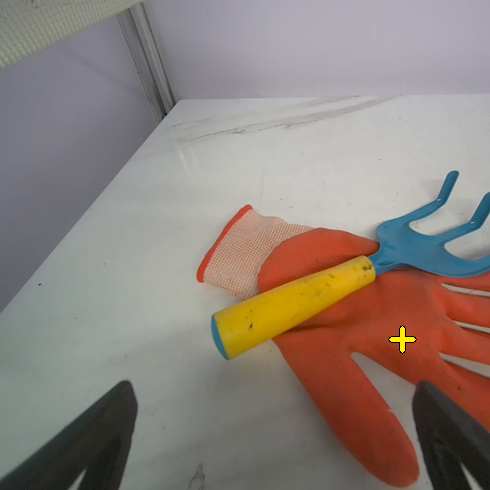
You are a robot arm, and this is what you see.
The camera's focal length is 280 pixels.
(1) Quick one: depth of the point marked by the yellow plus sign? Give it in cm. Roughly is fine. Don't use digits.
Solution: fourteen centimetres
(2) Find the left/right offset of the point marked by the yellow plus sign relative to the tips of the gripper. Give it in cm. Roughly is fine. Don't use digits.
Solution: six centimetres right
